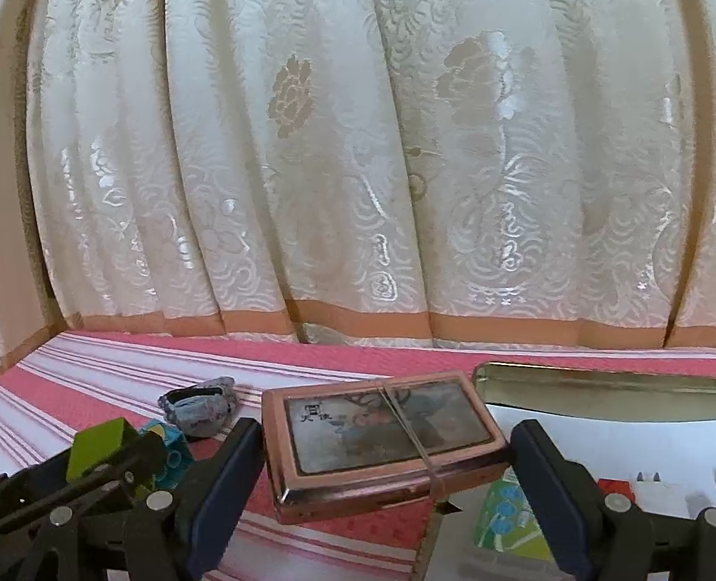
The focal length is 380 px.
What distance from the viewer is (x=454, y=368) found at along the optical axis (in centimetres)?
34.1

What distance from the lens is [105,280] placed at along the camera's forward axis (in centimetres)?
46.9

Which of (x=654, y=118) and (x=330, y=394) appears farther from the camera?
(x=654, y=118)

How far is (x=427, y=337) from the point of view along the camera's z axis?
38.4cm

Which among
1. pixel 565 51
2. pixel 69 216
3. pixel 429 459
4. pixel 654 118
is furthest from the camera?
pixel 69 216

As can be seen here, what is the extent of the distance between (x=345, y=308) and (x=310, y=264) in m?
0.060

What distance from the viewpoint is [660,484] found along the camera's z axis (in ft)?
0.468

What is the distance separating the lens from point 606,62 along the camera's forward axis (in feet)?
0.810

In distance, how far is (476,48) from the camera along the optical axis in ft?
0.878

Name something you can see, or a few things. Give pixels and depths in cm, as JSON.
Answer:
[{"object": "copper-edged tin lid", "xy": [382, 440], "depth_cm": 10.2}, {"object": "open gold tin", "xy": [628, 384], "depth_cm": 21.4}, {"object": "cream patterned curtain", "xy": [382, 144], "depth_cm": 31.7}]

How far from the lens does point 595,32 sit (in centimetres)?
24.1

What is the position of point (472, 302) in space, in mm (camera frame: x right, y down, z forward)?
(114, 11, 365)

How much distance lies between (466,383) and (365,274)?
25.8 cm

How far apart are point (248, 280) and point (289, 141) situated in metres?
0.153

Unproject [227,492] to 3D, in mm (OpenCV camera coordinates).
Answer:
(-33, 49, 80)

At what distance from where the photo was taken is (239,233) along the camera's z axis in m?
0.380

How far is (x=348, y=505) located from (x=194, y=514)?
4.2cm

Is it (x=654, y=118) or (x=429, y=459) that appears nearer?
(x=429, y=459)
